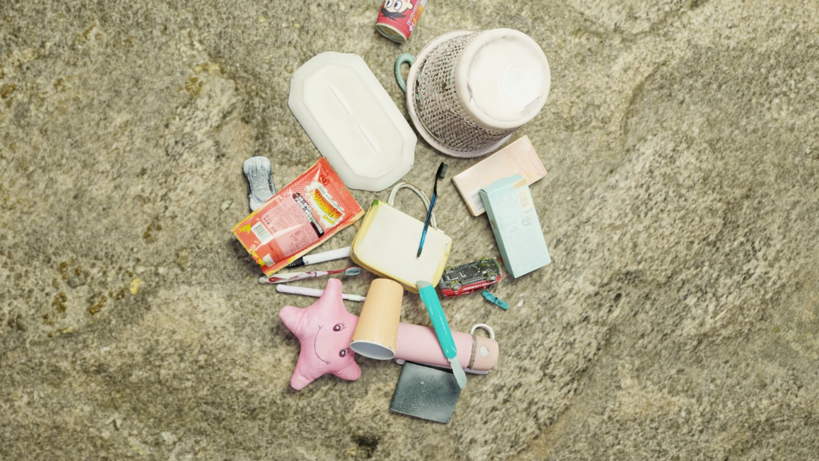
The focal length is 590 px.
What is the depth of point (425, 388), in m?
1.067
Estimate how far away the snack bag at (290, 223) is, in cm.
102.3
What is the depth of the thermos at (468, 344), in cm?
106.2
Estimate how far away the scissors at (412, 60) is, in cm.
106.2
